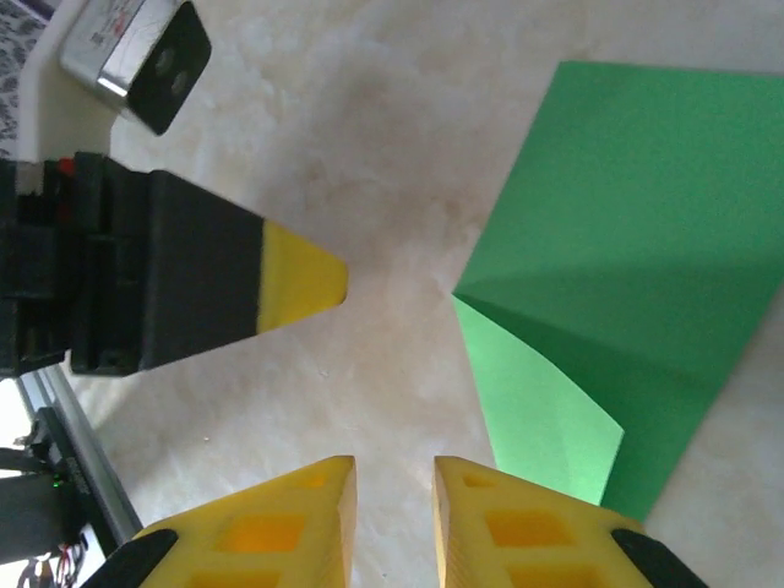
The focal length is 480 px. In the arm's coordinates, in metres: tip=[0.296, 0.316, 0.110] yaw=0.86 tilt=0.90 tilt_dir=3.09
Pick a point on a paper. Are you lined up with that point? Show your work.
Paper: pixel (613, 270)
Where the gripper would land if it went straight down: (562, 445)
Gap right in the picture ≈ 0.023 m
Gap up in the picture ≈ 0.059 m
Picture right, in the arm's axes = (cos(yaw), sin(yaw)) = (cos(0.86), sin(0.86)) = (0.652, 0.758)
Picture up, in the arm's axes = (-sin(yaw), cos(yaw)) = (-0.758, 0.652)
Move = gap right × picture right + gap up × picture up = 0.023 × (0.652, 0.758) + 0.059 × (-0.758, 0.652) = (-0.030, 0.056) m
New position = tip + move = (0.296, 0.316) + (-0.030, 0.056) = (0.266, 0.372) m
Distance to move = √((-0.030)² + 0.056²) = 0.064 m
Lined up (within 0.02 m)? 0.064 ≥ 0.02, so no
